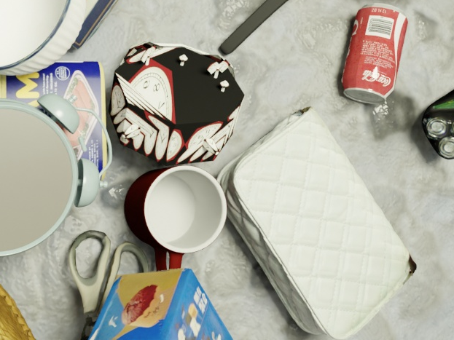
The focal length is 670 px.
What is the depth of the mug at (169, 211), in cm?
59.6
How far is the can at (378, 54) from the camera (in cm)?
70.1
